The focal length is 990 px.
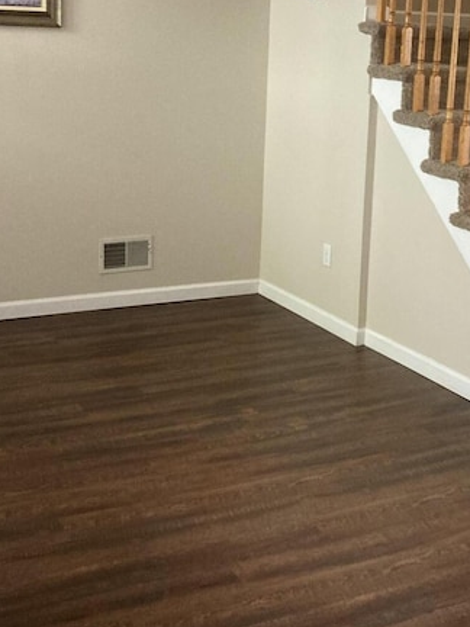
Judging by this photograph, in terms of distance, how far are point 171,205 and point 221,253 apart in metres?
0.42

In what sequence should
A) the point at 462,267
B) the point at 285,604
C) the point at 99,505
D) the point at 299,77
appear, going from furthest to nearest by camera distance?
the point at 299,77 → the point at 462,267 → the point at 99,505 → the point at 285,604

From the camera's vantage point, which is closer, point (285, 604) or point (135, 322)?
point (285, 604)

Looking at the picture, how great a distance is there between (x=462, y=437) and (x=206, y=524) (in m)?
1.19

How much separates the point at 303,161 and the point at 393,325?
3.44 ft

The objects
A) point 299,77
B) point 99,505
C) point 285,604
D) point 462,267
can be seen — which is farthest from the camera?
point 299,77

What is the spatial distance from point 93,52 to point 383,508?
9.13ft

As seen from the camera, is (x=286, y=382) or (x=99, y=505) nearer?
(x=99, y=505)

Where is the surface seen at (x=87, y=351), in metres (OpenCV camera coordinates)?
(-0.67, 0.17, 4.64)

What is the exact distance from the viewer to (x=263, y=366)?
4.51 m

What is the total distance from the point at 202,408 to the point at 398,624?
154cm

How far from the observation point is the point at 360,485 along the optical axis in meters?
3.41

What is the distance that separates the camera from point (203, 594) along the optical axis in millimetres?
2772

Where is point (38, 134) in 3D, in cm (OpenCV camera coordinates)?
(-96, -88, 487)

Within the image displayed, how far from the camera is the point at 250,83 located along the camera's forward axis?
5324mm

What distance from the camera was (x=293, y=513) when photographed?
322 cm

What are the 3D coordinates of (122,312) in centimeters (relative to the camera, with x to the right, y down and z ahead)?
(-58, -1, 526)

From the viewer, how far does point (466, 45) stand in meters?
4.49

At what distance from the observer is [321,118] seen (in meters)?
4.94

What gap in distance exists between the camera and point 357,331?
4842 mm

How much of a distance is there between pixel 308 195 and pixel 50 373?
1645 mm

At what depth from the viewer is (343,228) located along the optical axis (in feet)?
16.0

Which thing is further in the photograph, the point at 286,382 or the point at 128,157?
the point at 128,157
